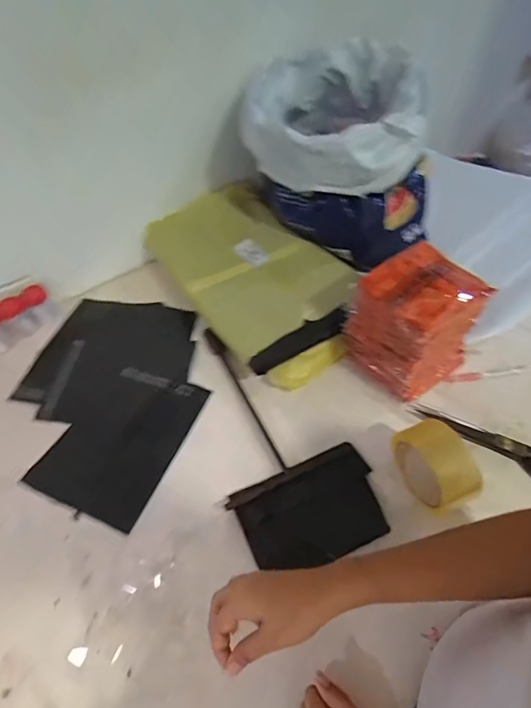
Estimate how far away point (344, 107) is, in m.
0.619
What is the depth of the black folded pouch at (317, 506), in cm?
52.5
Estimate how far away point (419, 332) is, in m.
0.539
